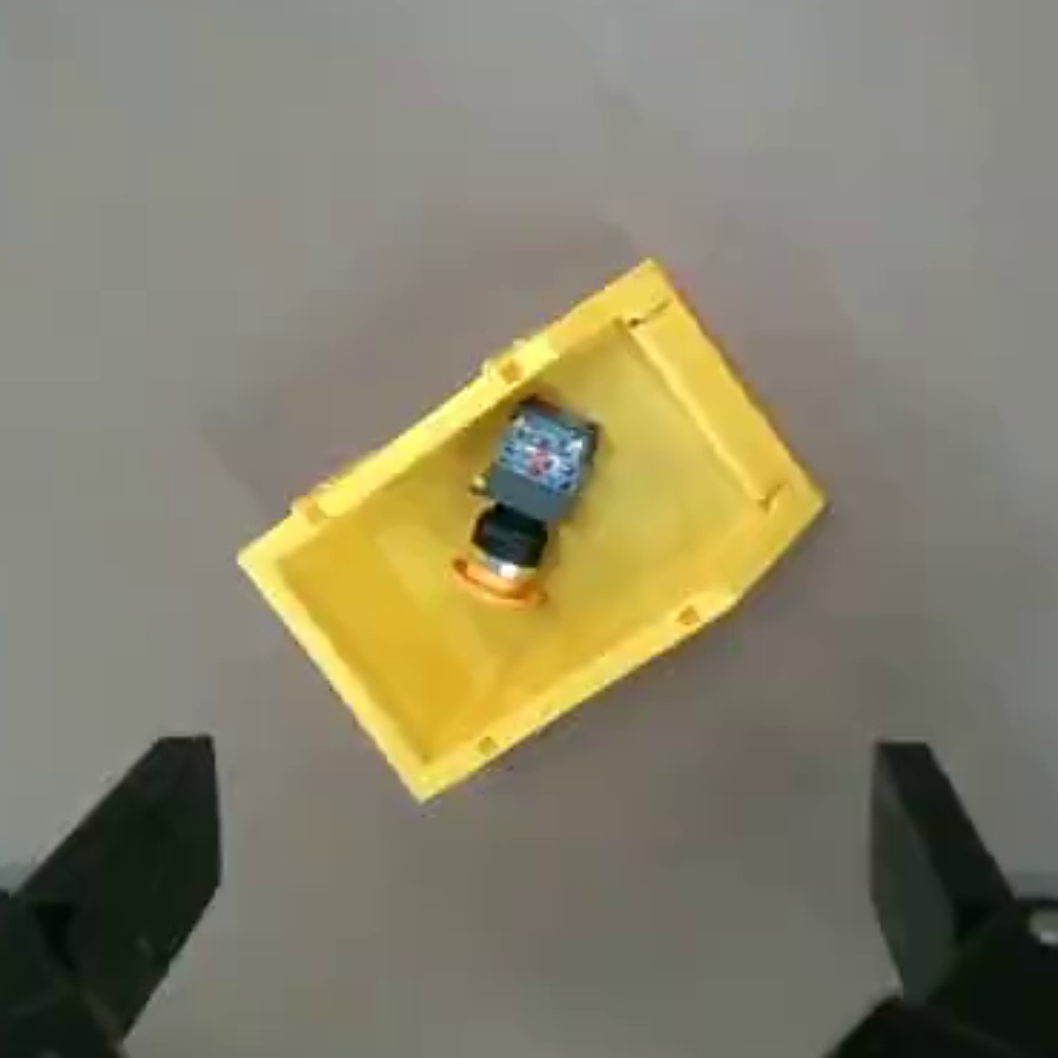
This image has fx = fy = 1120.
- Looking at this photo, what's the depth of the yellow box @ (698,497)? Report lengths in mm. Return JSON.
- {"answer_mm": 448}
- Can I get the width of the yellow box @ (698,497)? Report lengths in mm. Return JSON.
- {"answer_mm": 112}
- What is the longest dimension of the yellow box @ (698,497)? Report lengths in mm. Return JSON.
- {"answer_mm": 184}
